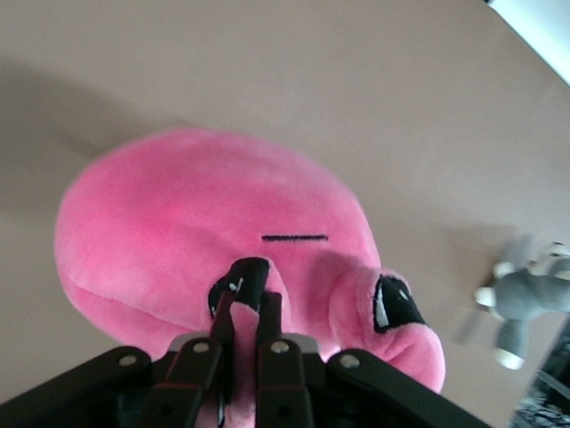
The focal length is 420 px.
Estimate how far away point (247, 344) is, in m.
0.13
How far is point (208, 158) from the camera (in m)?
0.28
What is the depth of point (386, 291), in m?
0.17
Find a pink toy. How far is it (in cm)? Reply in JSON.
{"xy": [157, 220], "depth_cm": 23.1}
